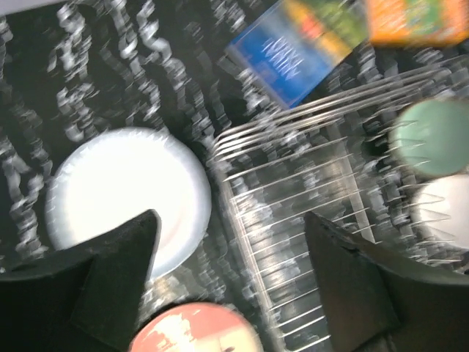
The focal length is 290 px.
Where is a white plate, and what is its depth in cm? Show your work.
Position in the image: (129, 171)
Edges: (56, 174), (208, 220)
Size in pixels = sqrt((208 - 56)**2 + (220 - 174)**2) = 159 px
Actual size ~ 20.9 cm
Distance = focal length * actual size / size in pixels = 290 * 20.9 / 159 = 38.1 cm
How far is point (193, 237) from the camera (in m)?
0.40
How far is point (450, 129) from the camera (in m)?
0.43
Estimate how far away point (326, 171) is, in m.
0.48
